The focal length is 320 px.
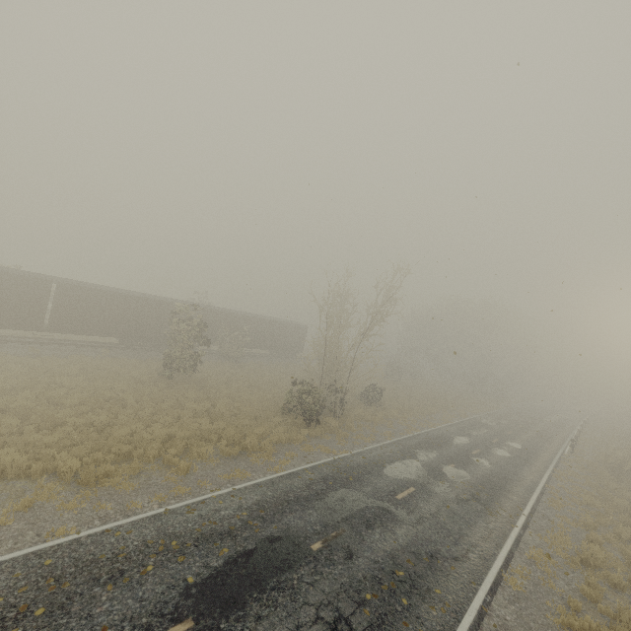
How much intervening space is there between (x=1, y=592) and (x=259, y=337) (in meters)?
30.7

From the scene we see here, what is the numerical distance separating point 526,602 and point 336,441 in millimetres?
10301

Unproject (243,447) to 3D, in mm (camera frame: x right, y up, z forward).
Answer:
(-3309, -6010, 14406)

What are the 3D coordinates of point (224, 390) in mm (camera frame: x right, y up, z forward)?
(-6436, -5323, 22266)

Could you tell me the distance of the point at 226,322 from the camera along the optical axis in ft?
108

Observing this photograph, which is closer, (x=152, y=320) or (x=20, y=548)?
(x=20, y=548)

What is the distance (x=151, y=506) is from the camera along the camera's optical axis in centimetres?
955

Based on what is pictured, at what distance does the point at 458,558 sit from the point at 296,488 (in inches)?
223

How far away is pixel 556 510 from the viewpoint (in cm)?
1524

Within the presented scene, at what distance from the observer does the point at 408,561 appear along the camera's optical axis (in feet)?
30.2

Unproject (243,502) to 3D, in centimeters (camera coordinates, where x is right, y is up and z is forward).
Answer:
(-238, -613, 1035)

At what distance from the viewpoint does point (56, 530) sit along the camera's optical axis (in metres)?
7.94

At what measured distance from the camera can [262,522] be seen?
31.3ft

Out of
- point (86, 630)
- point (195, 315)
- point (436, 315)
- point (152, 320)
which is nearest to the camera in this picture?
point (86, 630)

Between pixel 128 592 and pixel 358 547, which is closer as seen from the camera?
pixel 128 592

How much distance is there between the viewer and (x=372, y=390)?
90.2 ft

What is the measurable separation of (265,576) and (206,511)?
2.90 meters

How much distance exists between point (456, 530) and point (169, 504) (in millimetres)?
9902

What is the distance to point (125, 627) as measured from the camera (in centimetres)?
585

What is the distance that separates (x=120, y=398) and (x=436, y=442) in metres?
19.4

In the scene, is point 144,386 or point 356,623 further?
point 144,386

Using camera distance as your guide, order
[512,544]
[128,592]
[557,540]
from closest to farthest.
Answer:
1. [128,592]
2. [512,544]
3. [557,540]

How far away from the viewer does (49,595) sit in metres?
6.15
